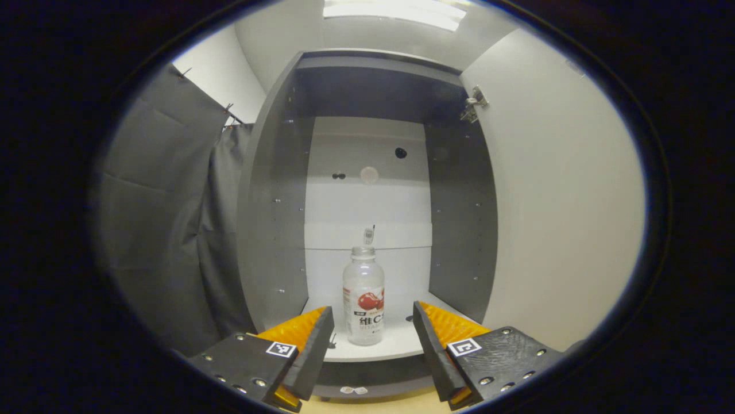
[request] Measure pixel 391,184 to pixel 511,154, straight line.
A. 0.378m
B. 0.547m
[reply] A
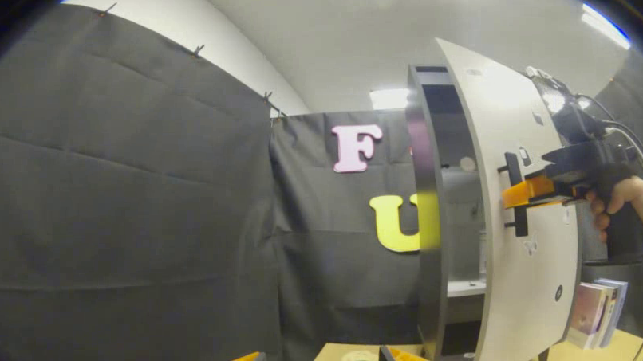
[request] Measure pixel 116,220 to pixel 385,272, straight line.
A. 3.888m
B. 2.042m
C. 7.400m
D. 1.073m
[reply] D
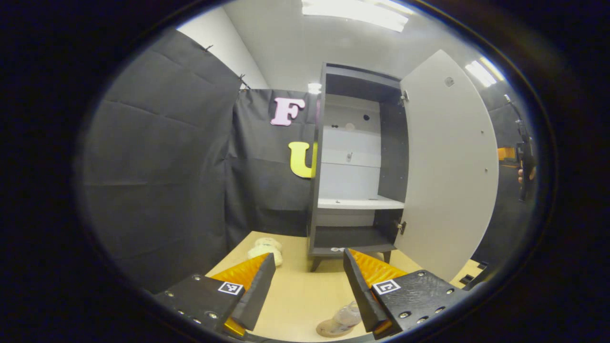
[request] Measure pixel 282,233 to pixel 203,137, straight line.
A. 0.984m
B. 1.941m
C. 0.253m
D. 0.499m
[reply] A
